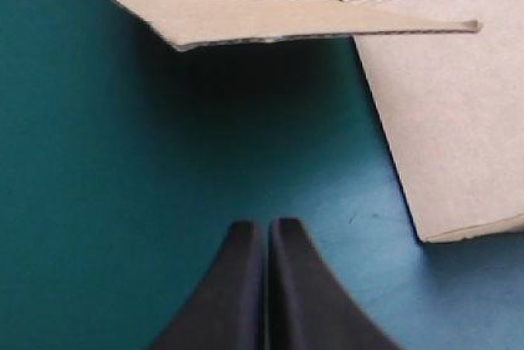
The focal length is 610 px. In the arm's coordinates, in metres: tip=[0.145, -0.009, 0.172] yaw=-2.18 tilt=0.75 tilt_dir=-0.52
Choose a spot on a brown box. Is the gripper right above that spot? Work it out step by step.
Brown box: at (514, 97)
Going straight down, the gripper lands at: (293, 302)
Offset right in the image ≈ 0.085 m
Offset up in the image ≈ 0.068 m
Image right, in the arm's axes = (cos(yaw), sin(yaw)) = (cos(-2.18), sin(-2.18)) = (-0.572, -0.820)
Image up, in the arm's axes = (-sin(yaw), cos(yaw)) = (0.820, -0.572)
Move = offset right × image right + offset up × image up = 0.085 × (-0.572, -0.820) + 0.068 × (0.820, -0.572) = (0.007, -0.109) m
New position = tip + move = (0.145, -0.009) + (0.007, -0.109) = (0.152, -0.118) m
Length of the move = √(0.007² + (-0.109)²) = 0.109 m
Lined up (within 0.02 m)? 0.109 ≥ 0.02, so no
